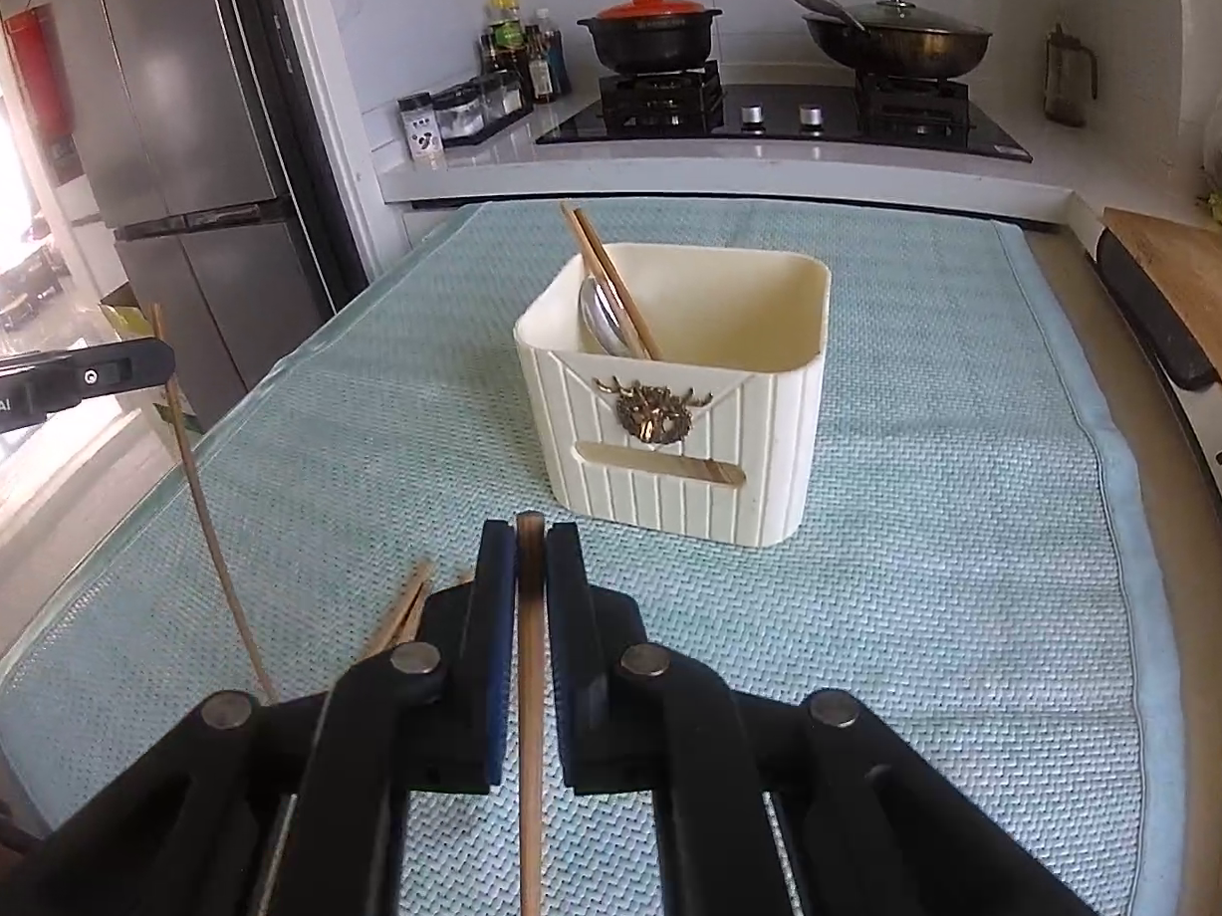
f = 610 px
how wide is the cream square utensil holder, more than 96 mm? yep
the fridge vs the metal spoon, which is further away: the fridge
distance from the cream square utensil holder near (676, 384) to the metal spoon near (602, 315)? roughly 112 mm
